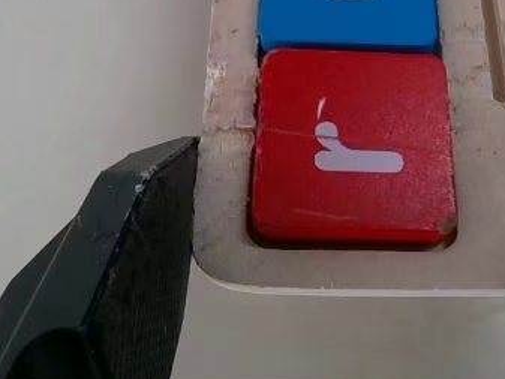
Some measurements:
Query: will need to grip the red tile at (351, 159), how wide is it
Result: About 31 mm.
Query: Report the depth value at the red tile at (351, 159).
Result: The red tile at (351, 159) sits about 94 mm away.
